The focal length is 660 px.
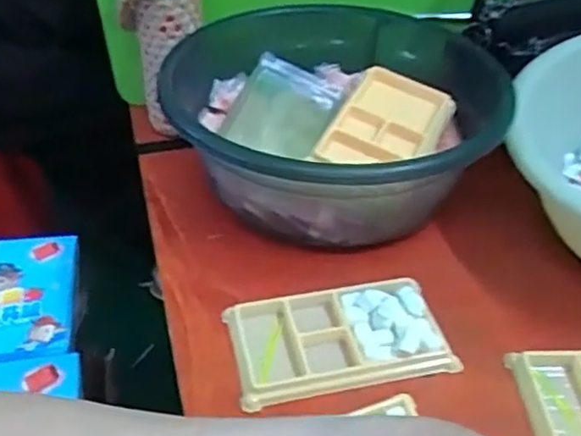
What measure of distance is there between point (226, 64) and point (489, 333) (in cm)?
31.8

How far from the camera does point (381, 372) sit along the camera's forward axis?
0.404 meters

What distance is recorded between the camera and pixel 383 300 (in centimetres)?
43.6

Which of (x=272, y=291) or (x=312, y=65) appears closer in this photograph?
(x=272, y=291)

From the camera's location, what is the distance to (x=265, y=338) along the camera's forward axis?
1.474 feet

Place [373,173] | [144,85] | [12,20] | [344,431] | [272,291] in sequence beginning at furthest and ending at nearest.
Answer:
[12,20], [144,85], [272,291], [373,173], [344,431]

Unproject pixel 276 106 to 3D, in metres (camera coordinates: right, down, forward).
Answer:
(-0.012, -0.098, 0.573)

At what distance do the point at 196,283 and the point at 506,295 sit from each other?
0.754 ft

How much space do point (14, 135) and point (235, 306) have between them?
69.9 centimetres

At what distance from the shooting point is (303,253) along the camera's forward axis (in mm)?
496

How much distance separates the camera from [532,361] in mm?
413

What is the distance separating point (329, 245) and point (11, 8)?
84.9cm

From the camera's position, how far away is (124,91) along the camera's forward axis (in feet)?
2.136

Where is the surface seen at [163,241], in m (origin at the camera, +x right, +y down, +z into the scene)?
(-0.097, 0.018, 0.499)

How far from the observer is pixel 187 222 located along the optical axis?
525mm

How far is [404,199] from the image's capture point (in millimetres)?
457

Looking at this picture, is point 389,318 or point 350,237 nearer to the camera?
point 389,318

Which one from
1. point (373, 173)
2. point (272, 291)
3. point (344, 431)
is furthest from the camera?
point (272, 291)

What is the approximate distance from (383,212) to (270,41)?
0.208 meters

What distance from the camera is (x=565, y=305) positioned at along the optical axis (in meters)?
0.464

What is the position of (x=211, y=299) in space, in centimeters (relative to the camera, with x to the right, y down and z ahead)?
(-5.5, 5.6, 45.5)

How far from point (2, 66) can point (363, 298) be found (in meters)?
0.837

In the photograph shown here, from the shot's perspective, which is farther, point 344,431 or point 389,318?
point 389,318
